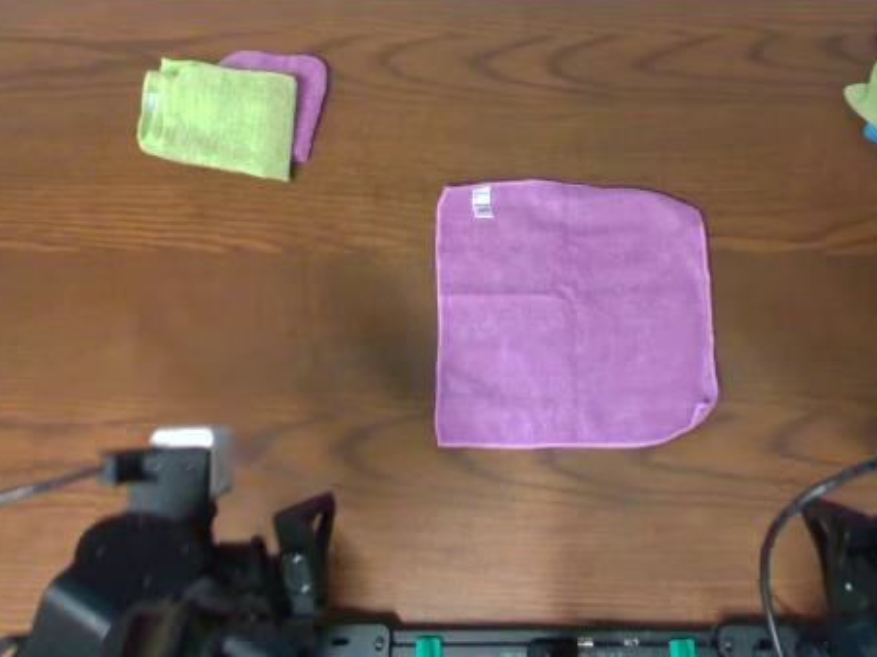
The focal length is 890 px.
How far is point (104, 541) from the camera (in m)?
0.410
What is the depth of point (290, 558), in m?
0.536
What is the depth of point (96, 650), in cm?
38.7
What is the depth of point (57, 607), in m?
0.387
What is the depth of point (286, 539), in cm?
53.9
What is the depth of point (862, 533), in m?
0.522
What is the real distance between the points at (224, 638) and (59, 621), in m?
0.309
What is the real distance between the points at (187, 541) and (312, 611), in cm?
14.1
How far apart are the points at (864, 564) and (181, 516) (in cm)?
38.6
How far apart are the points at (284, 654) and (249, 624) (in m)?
0.165
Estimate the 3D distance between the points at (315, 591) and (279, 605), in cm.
2.3
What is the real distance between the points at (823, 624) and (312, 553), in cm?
41.3
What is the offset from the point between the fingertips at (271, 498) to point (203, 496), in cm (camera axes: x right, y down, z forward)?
-4.6, -0.2, -0.4
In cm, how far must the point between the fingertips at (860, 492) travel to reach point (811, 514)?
4.8
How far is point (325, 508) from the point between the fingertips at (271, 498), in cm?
5.7
